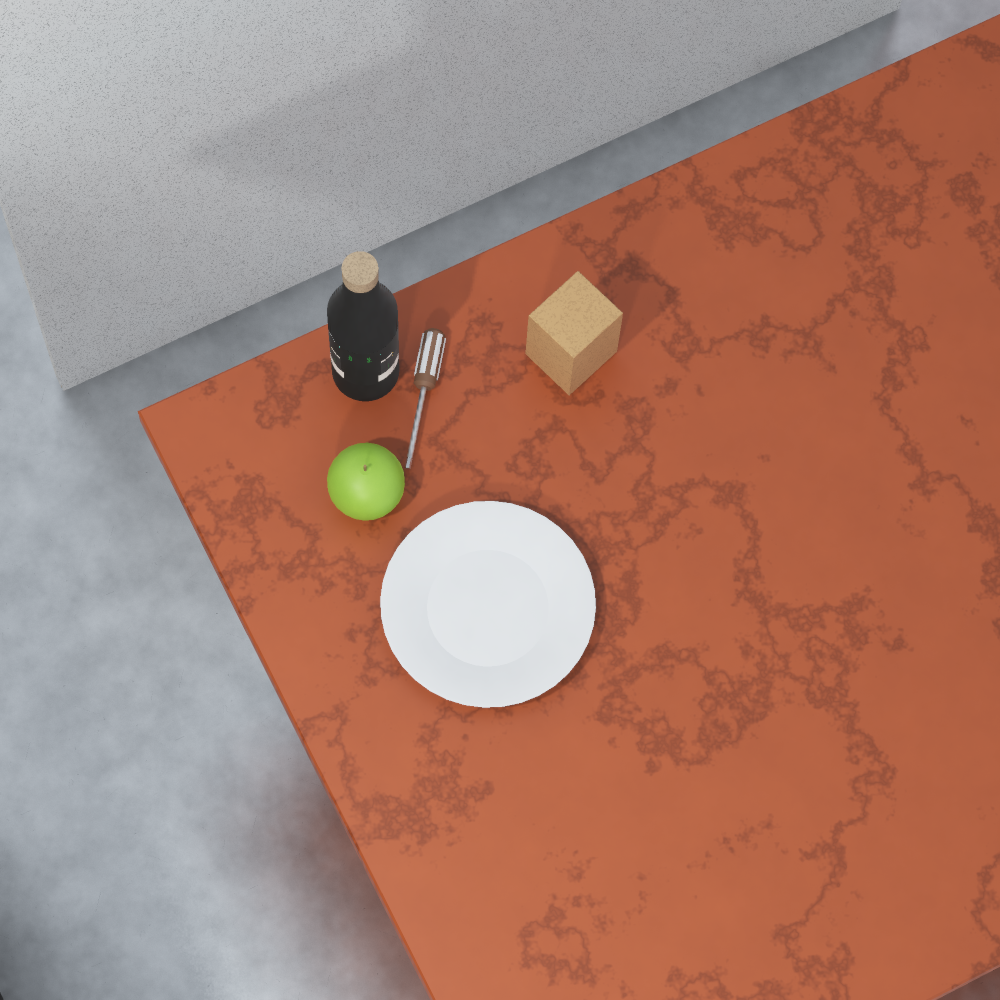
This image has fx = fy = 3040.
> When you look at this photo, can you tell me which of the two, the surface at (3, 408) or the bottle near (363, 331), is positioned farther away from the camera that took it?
The surface at (3, 408).
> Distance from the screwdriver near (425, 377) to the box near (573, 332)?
0.15 m.
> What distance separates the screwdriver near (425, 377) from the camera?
2.68 m.
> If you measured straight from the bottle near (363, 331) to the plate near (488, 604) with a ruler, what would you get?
0.27 m.
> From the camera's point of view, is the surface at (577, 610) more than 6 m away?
No.
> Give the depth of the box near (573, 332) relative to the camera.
2.62 m.
